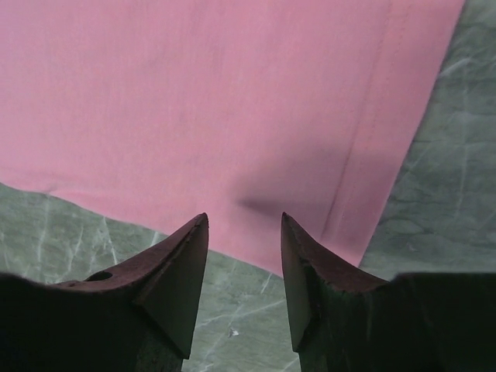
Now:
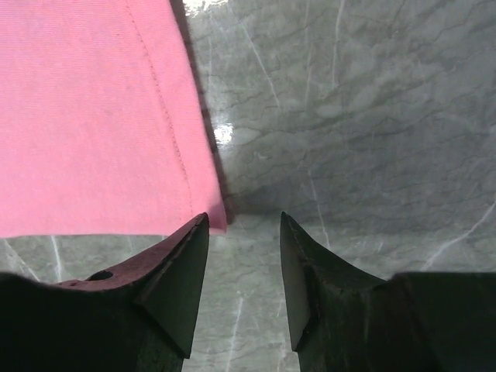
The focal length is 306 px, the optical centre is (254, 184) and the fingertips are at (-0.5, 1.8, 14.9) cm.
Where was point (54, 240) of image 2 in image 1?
[156, 236]
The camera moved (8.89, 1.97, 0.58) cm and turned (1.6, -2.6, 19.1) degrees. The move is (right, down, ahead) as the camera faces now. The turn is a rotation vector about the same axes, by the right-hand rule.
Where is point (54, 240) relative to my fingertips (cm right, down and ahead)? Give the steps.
In image 1: (156, 236)
Lens distortion: small
Corrected for the turn = (156, 236) rotated by (-1.6, 2.6, -19.1) degrees = (194, 271)
Parallax in x = 194 - 54 = 140 px
Pixels from centre = 194 - 254 = -60 px
Depth = (focal length * move right - pixels from centre * move ahead) / parallax = (306 * 8.89 - (-60) * 0.58) / 140 = (2720.34 - (-34.8)) / 140 = 2755.14 / 140 = 19.7 cm
Right of the camera ≈ -13.1 cm
Down from the camera ≈ 3.7 cm
Offset = (right, down, depth) - fingertips = (-13.1, 3.7, 19.7) - (-0.5, 1.8, 14.9) = (-12.6, 1.9, 4.8) cm
If I closed now, would that point be between the fingertips? no
